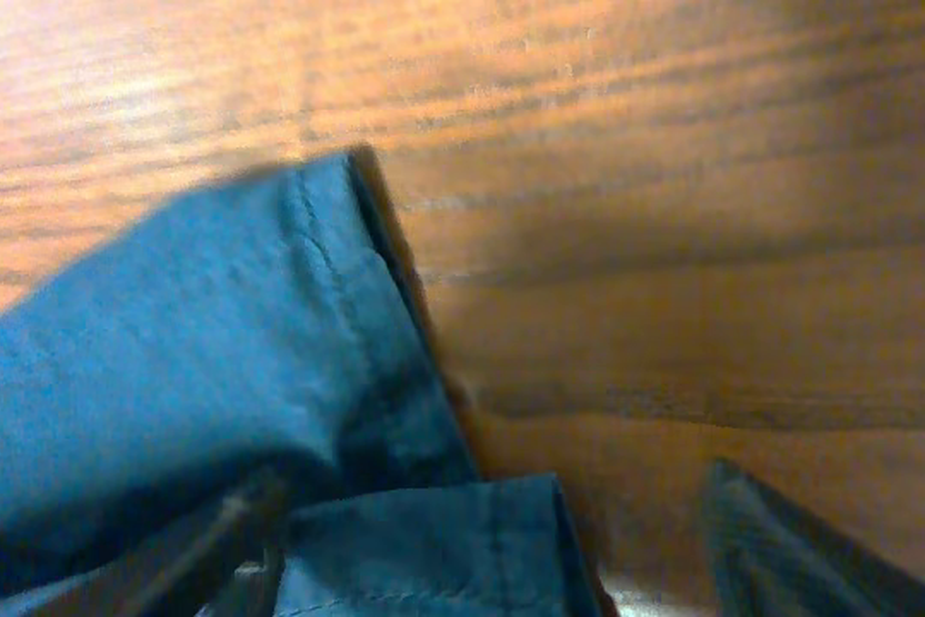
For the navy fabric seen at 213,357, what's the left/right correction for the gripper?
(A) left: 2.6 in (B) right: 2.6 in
A
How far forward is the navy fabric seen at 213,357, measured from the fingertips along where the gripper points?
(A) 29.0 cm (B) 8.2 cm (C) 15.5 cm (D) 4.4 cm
D
